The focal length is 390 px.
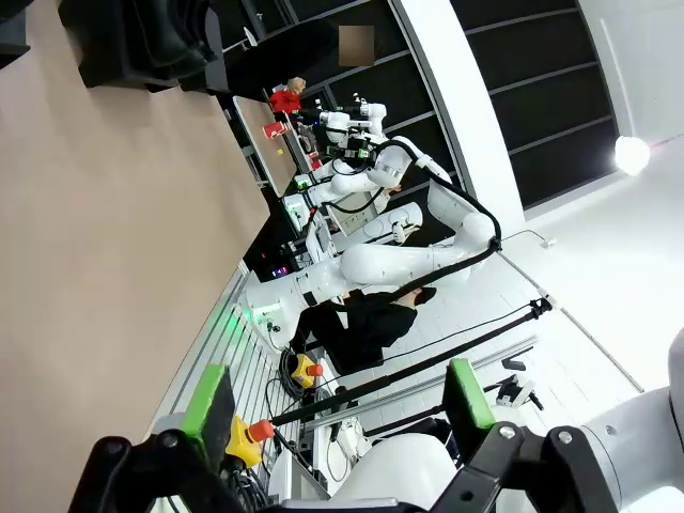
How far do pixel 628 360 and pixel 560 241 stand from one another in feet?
6.618

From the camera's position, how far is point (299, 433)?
1013mm

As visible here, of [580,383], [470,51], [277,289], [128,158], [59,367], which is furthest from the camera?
[470,51]

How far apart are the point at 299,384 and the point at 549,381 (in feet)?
7.239

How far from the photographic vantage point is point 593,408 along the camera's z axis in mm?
2071

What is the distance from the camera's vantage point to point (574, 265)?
11.339ft

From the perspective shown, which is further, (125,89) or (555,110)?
(555,110)

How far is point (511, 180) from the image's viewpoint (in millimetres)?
4520

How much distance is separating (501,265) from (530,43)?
2802mm

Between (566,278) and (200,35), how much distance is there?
12.532 ft

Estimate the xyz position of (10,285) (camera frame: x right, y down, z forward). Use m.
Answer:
(-0.271, 0.019, 0.232)

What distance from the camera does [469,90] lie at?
4.124m

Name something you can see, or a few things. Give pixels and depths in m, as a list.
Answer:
- black stand (128, 43): 0.425 m

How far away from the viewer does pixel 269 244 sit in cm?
224.0

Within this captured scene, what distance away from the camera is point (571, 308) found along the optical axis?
118.91 inches

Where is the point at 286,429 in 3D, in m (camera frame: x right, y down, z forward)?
(-0.139, 0.424, 0.920)

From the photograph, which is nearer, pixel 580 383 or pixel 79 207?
pixel 79 207

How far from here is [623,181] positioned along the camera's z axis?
13.512 feet
